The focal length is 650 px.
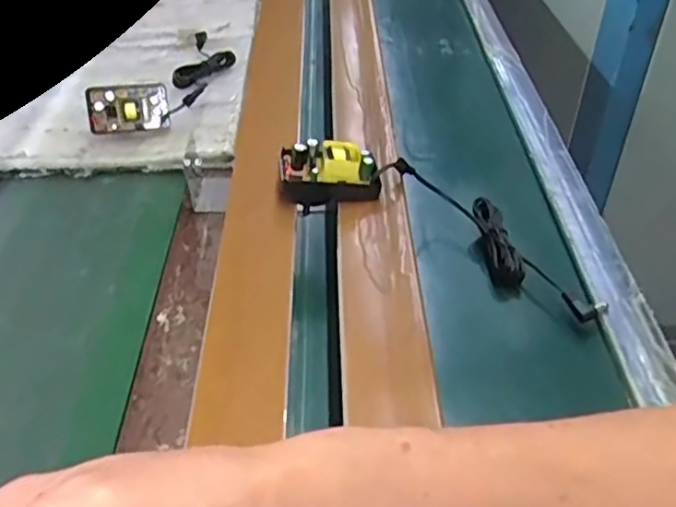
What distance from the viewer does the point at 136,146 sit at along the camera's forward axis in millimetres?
599

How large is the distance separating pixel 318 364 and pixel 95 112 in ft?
1.218

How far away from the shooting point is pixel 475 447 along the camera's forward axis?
24.5 centimetres

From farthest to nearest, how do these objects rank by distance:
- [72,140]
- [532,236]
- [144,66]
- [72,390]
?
[144,66], [72,140], [532,236], [72,390]

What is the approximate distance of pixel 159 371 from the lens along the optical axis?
41.7cm

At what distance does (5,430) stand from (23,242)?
0.188m

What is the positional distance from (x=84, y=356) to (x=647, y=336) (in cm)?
36.1

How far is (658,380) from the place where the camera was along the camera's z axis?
391 millimetres

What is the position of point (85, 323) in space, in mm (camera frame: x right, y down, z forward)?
(-173, 48, 450)

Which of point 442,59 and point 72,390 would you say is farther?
point 442,59

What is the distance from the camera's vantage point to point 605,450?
0.254 m

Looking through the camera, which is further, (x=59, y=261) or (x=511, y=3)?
(x=511, y=3)

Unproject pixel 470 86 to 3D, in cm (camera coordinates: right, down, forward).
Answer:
(14.8, -18.7, 72.7)

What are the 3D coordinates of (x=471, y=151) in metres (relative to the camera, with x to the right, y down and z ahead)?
(0.138, -0.105, 0.675)

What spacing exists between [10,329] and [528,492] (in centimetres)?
35.7

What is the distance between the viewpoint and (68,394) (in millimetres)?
401

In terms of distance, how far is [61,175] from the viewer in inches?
23.55

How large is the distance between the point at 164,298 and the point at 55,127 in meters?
0.267

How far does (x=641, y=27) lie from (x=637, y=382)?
1.673 feet

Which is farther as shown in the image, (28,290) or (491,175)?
(491,175)

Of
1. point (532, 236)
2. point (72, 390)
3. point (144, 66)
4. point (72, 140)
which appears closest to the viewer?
point (72, 390)

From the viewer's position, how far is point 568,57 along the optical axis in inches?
35.32

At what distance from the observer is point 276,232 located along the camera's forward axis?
44.0 cm
